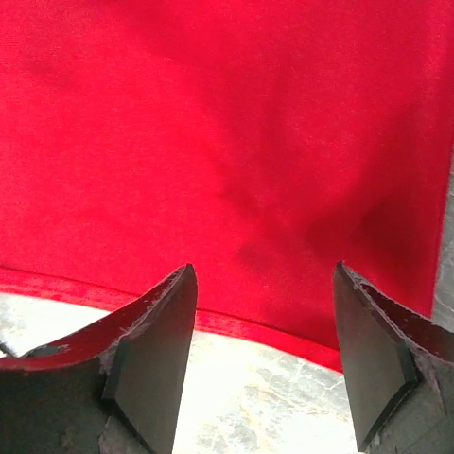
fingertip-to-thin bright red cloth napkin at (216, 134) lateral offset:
Left by 2 cm
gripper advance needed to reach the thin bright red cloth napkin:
5 cm
